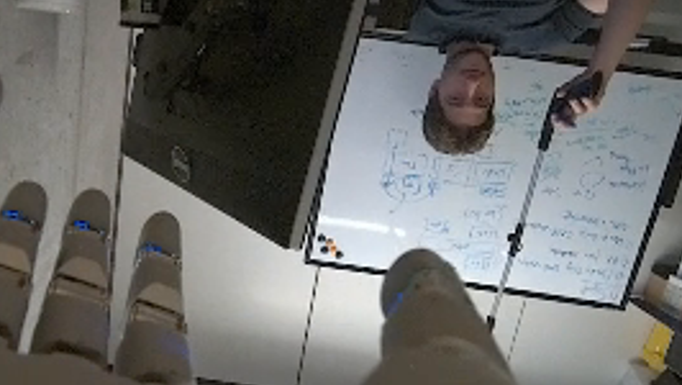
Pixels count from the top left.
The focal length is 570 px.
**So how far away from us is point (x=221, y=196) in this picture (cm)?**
94.4 cm

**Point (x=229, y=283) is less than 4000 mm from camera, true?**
yes

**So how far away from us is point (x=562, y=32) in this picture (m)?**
1.830 m

